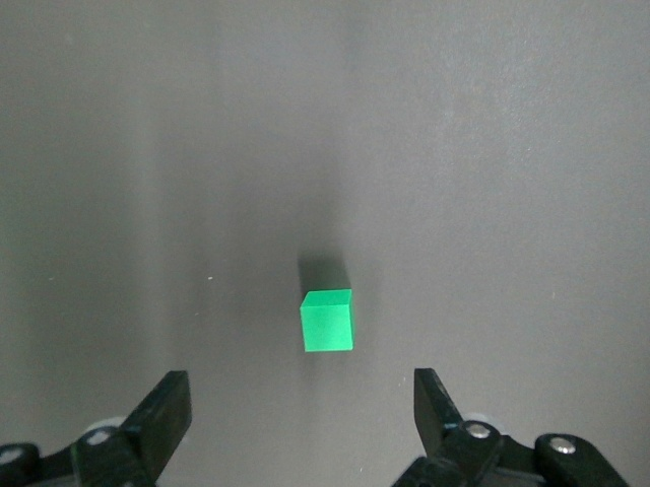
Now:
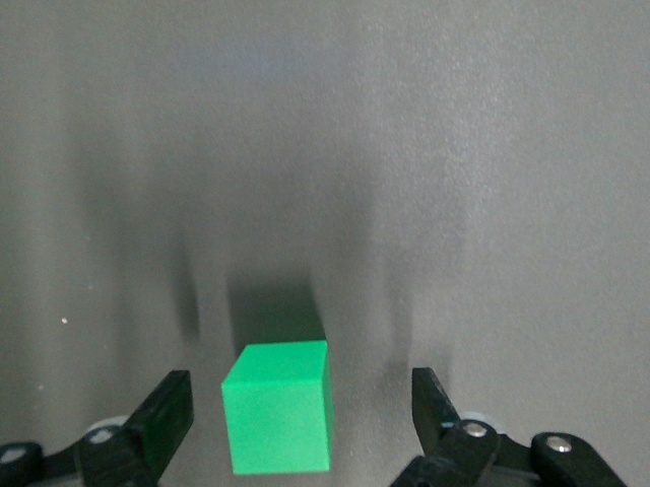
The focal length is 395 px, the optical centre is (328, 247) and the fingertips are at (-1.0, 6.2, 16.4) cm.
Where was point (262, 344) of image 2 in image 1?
[317, 291]
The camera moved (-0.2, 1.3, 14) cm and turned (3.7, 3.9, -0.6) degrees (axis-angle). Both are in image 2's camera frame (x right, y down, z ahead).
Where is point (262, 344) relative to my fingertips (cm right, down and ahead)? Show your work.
Same point in image 1: (317, 291)
Lens distortion: small
Without the rotation = (317, 291) rotated by (-3.7, -3.9, 0.6) degrees = (289, 317)
Shift in x = 289 - 262 = 27 px
Pixels from centre = 289 - 328 = -39 px
Depth = (focal length · move right - pixels from centre · move ahead) / shift = (395 · (-0.2) - (-39) · 14) / 27 = (-79 - (-546)) / 27 = 467 / 27 = 17.3 cm
Right of the camera = (x - centre x) · depth / focal length = (262 - 328) · 17.3 / 395 = -2.9 cm
Down from the camera = (y - centre y) · depth / focal length = (344 - 247) · 17.3 / 395 = 4.2 cm
From the fingertips = (right, down, depth) - fingertips = (-2.9, 4.2, 17.3) - (-1.0, 6.2, 16.4) = (-1.9, -2.0, 0.9) cm
If I closed now, would that point be between the fingertips? no
